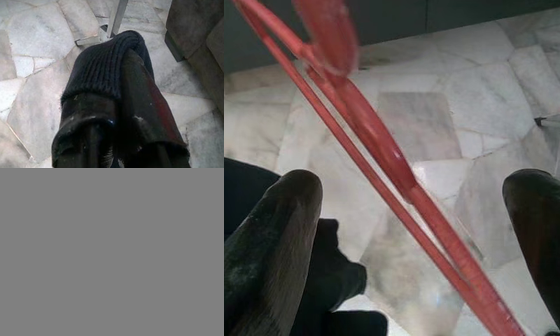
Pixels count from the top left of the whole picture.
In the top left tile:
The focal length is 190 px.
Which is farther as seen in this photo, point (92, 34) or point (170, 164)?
point (92, 34)

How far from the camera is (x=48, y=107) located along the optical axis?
0.701m

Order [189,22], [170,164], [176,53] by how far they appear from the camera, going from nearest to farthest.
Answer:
[170,164]
[189,22]
[176,53]

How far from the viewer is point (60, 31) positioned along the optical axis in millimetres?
820

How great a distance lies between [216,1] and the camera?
50.9cm

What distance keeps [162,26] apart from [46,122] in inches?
24.63

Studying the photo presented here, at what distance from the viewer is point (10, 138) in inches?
25.70

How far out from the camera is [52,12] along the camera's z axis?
85.1 cm

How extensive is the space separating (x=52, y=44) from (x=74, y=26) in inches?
5.00

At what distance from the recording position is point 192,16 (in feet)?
1.992

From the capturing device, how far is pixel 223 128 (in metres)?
0.727

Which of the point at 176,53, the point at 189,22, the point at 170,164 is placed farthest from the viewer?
the point at 176,53

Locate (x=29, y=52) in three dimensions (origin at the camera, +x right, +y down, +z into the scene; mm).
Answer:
(-334, -129, 779)

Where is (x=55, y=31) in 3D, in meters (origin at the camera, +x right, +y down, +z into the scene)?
(-0.240, -0.225, 0.819)

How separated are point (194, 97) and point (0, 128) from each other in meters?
0.720

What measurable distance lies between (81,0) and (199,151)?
78.7cm

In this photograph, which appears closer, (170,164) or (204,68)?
(170,164)

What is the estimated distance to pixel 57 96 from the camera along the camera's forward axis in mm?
718

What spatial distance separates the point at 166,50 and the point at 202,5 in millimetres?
280

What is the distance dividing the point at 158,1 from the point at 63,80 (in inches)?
22.42

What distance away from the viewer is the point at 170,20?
2.402ft

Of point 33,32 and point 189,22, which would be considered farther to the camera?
point 33,32

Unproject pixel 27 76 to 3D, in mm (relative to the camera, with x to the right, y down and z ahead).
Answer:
(-329, -30, 740)
